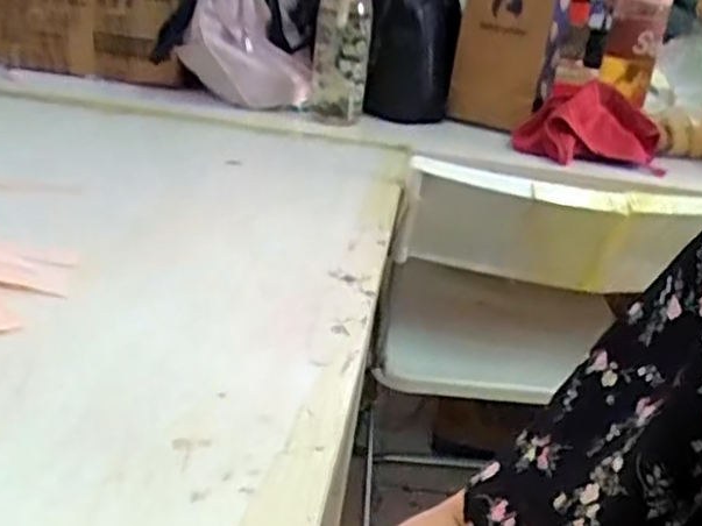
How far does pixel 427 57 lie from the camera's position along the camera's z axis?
1077mm

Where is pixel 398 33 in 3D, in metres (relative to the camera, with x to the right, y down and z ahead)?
(0.063, -0.302, 1.032)

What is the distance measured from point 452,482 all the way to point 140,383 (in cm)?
117.9

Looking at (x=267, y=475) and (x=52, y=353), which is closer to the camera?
(x=267, y=475)

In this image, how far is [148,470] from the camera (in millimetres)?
400

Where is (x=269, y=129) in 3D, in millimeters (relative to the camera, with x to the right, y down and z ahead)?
(-106, -173, 1022)

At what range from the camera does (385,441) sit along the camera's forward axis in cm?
165.2

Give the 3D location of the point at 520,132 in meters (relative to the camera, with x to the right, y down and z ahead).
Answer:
(0.226, -0.174, 1.045)

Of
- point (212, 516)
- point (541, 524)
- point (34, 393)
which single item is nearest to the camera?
point (541, 524)

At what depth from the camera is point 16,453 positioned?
40.3 cm

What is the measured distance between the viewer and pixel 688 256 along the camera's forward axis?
27.1 cm

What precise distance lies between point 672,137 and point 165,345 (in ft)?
2.71

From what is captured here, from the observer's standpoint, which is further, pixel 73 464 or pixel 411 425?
pixel 411 425

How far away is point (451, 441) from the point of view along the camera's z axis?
5.148 ft

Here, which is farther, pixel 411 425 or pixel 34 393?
pixel 411 425

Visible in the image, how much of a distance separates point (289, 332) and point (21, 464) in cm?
20.1

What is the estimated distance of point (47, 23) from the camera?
3.660 ft

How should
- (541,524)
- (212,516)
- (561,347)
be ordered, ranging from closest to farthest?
(541,524)
(212,516)
(561,347)

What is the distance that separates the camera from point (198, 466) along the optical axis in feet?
1.33

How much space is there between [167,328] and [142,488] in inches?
6.12

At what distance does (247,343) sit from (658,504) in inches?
13.33

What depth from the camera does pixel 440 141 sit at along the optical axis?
1047mm

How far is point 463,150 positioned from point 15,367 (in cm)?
69.9
